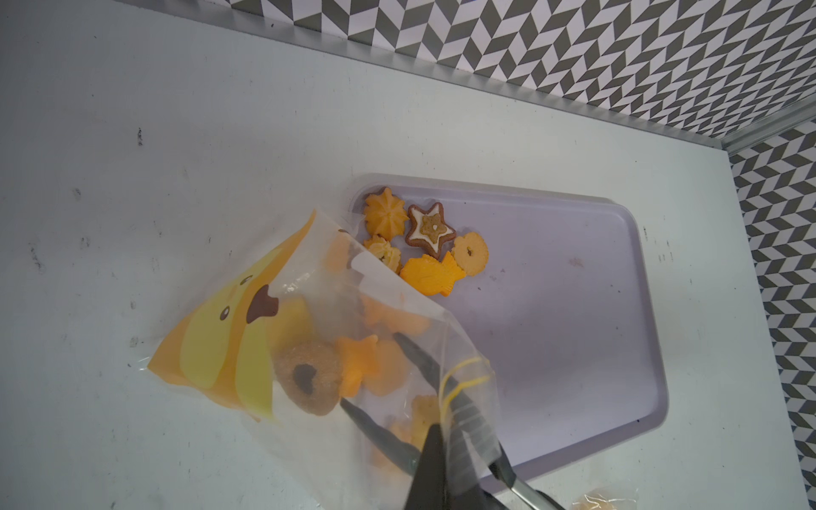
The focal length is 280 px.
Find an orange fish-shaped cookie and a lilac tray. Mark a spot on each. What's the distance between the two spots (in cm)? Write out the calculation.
Orange fish-shaped cookie: pixel (429, 275), depth ≈ 26.5 cm
Lilac tray: pixel (553, 312), depth ≈ 33.8 cm
Difference in the image plane ≈ 15.3 cm
Depth difference = 33.8 - 26.5 = 7.3 cm
Straight-line distance = √(difference in the image plane² + depth difference²) = √(15.3² + 7.3²) = 17.0 cm
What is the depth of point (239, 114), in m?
0.246
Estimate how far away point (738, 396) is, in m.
0.460
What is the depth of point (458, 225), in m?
0.306
